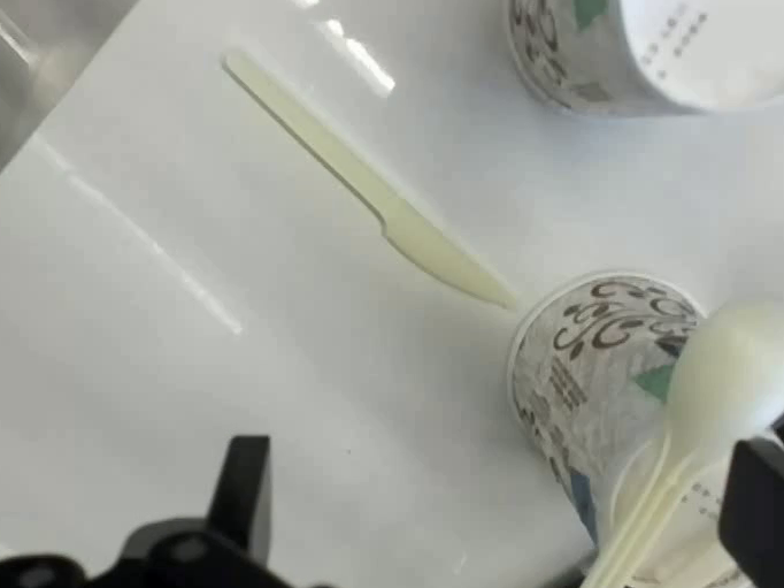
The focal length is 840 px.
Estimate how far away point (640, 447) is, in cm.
24.7
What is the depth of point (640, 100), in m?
0.229
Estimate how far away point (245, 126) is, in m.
0.327
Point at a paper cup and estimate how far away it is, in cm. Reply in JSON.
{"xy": [631, 45], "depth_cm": 20.6}
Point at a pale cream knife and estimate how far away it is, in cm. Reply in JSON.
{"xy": [410, 233], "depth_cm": 34.0}
